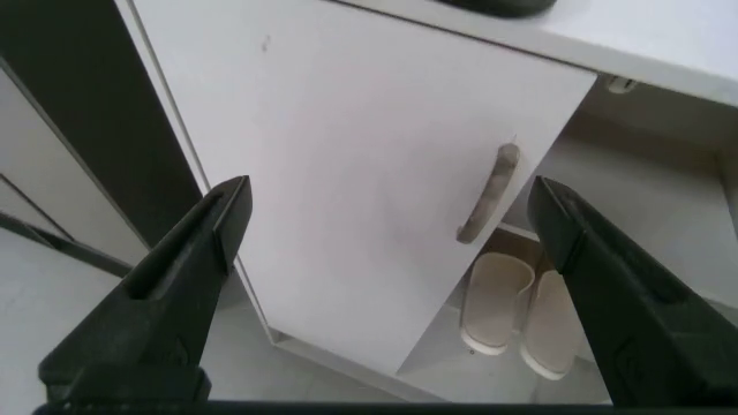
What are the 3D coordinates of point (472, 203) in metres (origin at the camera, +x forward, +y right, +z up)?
(0.294, 0.081, 0.002)

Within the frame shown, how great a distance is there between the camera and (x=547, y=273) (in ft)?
1.886

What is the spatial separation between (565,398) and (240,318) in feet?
2.209

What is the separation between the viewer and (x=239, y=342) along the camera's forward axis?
2.768ft

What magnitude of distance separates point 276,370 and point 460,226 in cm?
65.5

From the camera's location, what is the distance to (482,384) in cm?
67.8

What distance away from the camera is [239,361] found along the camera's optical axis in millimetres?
819

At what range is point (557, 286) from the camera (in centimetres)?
56.9

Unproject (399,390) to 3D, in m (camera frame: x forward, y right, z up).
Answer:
(0.707, 0.060, -0.346)

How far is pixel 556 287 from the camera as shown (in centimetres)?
56.5

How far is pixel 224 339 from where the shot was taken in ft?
2.774

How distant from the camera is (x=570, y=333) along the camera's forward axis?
525 millimetres
